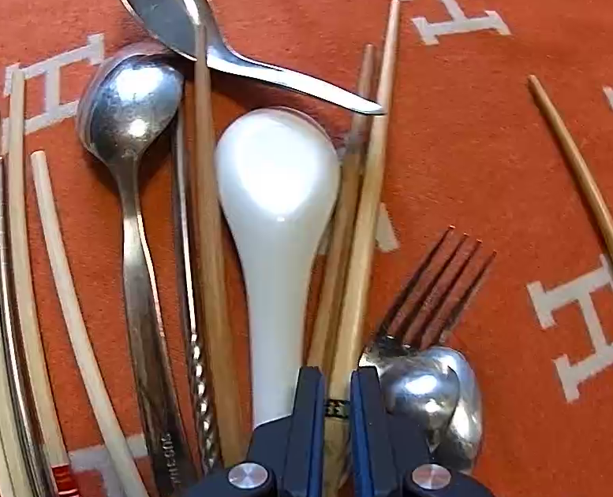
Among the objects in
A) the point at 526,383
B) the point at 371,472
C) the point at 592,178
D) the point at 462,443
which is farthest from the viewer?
the point at 592,178

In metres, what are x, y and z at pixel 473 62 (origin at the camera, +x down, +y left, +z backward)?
(-0.079, -0.069, -0.185)

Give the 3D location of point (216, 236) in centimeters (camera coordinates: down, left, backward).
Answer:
(-0.3, 2.6, -14.0)

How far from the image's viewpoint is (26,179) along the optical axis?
153 millimetres

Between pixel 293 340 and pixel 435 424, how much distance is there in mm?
48

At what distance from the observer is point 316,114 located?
17.0 centimetres

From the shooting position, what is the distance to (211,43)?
0.544 ft

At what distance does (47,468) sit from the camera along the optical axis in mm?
126

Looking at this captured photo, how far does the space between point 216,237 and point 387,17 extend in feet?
0.398

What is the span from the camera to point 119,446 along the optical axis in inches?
5.05

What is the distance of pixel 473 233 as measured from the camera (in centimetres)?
16.1

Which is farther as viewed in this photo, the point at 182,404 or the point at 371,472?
the point at 182,404

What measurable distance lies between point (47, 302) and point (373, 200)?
0.363ft

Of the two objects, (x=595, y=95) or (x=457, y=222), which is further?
(x=595, y=95)

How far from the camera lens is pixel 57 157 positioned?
156 mm

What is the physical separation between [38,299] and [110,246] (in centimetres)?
3.1

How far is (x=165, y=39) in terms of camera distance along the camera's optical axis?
0.159 metres

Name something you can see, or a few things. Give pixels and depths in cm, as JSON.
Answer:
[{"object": "light brown wooden chopstick", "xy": [370, 200], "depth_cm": 15.1}, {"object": "glossy white ceramic soup spoon", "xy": [279, 216], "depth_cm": 13.9}, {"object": "steel fork", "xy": [437, 283], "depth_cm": 15.5}, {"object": "short steel spoon", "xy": [173, 11], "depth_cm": 16.4}, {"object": "long steel spoon", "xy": [133, 168], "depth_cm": 14.2}]
